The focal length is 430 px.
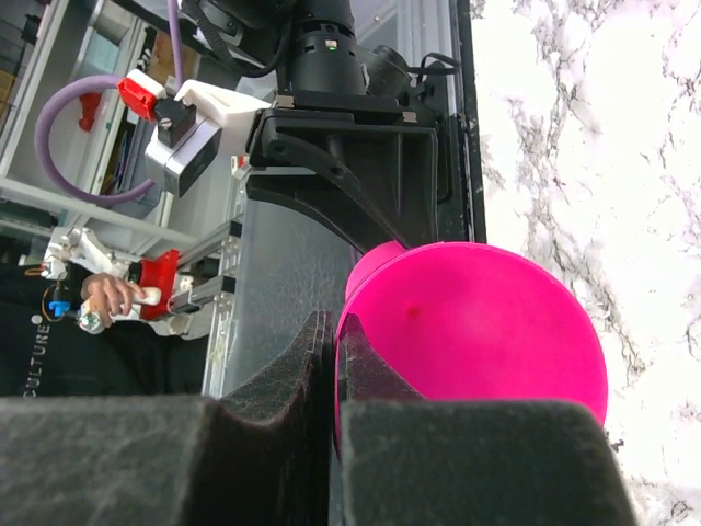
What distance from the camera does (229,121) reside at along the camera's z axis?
233mm

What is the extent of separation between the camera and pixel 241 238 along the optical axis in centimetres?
85.7

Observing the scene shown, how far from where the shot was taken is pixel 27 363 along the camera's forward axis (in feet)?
2.98

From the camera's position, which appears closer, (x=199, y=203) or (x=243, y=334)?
(x=243, y=334)

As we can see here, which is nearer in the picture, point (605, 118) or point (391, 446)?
point (391, 446)

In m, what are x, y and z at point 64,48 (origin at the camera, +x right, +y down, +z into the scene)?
(-1.416, -1.062, 2.072)

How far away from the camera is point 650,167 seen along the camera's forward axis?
334mm

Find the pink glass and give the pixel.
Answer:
(482, 318)

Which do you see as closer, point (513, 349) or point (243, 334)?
point (513, 349)

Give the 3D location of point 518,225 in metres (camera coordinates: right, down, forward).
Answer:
(0.157, -0.039, 0.408)

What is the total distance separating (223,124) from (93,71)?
8.075ft

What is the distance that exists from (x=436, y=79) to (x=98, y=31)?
2.38m

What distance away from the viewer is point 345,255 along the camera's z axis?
591 millimetres

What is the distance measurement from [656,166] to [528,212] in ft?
0.35

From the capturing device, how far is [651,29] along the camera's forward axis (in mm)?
360

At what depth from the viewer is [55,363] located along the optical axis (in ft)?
3.08

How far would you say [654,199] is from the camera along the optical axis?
32.6cm

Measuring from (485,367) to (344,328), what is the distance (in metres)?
0.06
